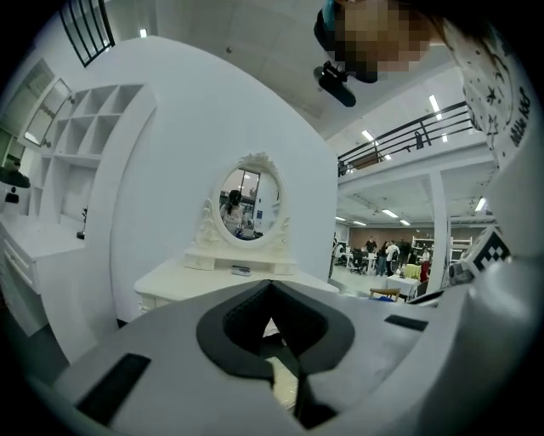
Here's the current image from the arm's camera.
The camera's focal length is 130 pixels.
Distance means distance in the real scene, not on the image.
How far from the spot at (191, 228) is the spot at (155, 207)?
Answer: 28.3 cm
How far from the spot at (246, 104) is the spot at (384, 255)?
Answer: 623.8 cm
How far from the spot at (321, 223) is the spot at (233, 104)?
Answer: 133.0 cm
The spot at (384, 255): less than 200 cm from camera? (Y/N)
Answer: N
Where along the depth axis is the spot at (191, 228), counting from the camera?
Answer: 73.8 cm
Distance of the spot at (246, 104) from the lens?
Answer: 91.2 cm
